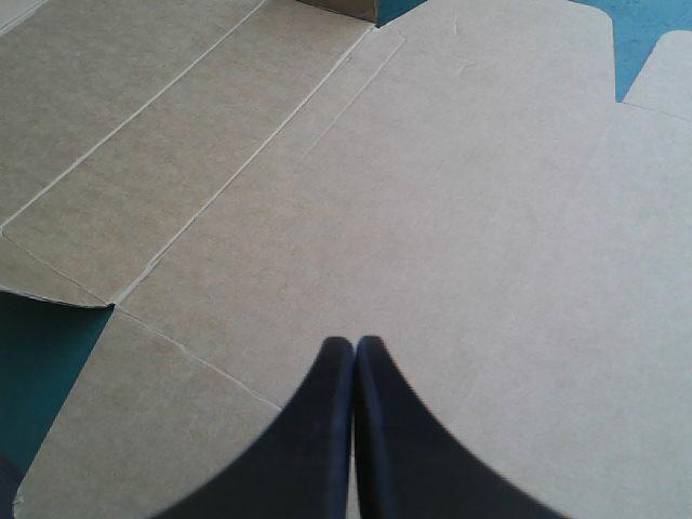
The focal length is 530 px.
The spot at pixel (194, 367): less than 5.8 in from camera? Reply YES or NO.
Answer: NO
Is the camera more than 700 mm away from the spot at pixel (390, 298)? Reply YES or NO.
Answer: NO
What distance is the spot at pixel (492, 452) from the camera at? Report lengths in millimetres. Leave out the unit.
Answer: 238
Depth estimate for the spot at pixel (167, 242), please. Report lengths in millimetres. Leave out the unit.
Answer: 316
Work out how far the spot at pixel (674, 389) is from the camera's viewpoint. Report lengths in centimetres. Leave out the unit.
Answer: 25.0
